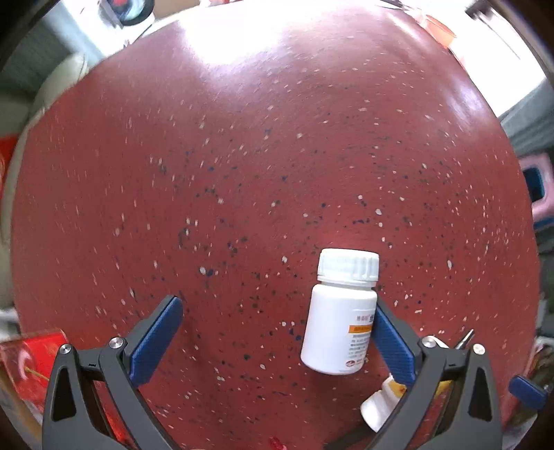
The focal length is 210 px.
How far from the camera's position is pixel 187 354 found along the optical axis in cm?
11.2

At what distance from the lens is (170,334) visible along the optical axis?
9.3 cm

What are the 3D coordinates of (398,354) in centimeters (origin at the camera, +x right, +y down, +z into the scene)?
(5.1, 4.8, 6.5)

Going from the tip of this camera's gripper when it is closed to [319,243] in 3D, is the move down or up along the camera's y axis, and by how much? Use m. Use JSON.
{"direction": "up", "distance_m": 0.031}

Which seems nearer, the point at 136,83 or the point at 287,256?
the point at 287,256

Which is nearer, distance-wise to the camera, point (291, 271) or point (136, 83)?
point (291, 271)

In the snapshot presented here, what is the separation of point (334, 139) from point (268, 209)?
0.216 ft

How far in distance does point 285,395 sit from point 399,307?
9.2 centimetres

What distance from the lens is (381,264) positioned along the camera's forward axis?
11.6 cm

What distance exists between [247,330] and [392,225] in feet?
0.357

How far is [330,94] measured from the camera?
0.434 ft

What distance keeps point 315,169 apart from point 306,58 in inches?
4.64

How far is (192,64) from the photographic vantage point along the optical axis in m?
0.142

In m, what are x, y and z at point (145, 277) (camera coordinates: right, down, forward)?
(-0.083, 0.027, 0.119)

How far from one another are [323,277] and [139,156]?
0.151 metres

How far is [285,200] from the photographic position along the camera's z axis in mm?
122

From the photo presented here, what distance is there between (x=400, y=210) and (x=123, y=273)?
0.624 ft

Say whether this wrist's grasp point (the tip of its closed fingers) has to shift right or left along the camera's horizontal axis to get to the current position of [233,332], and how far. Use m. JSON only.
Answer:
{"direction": "left", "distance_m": 0.023}

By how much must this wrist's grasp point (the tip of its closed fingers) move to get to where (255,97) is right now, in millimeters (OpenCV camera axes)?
(-12, -137, 2)

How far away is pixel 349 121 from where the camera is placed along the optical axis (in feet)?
0.422

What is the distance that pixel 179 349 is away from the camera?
0.369 ft

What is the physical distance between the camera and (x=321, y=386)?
108 millimetres

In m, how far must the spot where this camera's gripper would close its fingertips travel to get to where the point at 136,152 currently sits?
0.144

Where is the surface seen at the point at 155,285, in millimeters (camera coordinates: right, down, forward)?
(-74, 31, 118)
